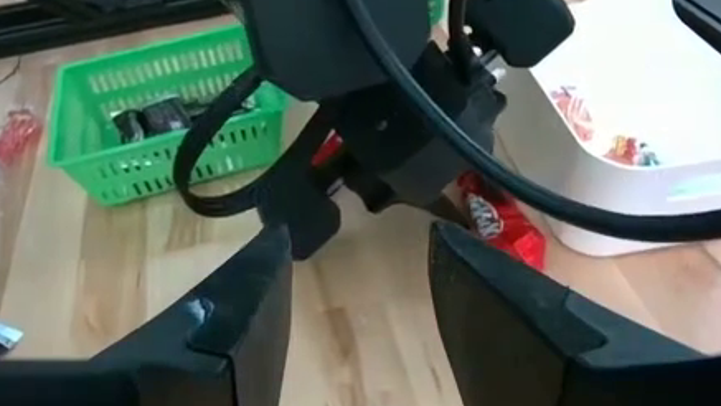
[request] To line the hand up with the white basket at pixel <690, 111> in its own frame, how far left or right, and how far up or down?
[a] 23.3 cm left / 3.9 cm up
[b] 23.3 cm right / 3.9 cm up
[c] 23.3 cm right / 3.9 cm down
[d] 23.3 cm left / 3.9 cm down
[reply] c
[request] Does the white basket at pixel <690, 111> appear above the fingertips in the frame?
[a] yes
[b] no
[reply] a
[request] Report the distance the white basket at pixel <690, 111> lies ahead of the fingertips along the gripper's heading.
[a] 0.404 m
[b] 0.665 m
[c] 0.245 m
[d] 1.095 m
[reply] c
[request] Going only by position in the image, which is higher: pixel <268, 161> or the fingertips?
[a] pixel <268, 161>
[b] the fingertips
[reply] a
